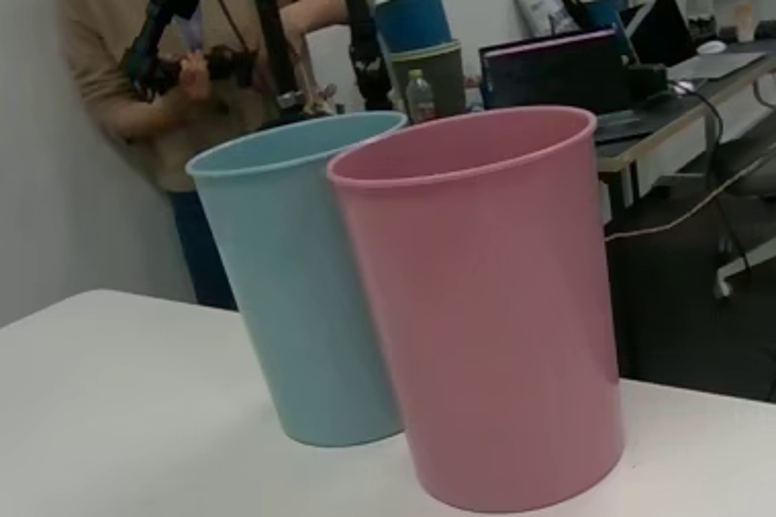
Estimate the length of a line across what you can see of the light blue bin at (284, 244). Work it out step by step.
Real size: about 24.5 cm
Opposite edges: (297, 123), (297, 440)
Size in the image = 440 - 123 = 317 px
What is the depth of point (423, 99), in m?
1.521
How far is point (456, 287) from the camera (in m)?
0.435
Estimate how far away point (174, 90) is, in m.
1.452
